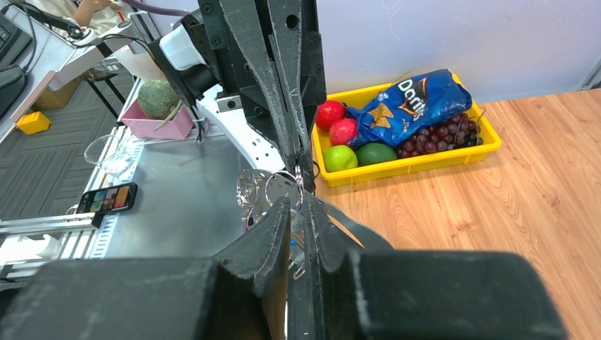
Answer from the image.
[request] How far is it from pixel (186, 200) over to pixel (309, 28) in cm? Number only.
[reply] 60.6
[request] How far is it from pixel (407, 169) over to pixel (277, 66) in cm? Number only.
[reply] 54.2
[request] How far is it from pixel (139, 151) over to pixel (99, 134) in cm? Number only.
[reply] 171.3
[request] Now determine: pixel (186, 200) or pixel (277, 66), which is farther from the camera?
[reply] pixel (186, 200)
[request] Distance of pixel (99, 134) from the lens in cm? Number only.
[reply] 220.4
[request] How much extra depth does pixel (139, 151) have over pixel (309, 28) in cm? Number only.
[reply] 63.4
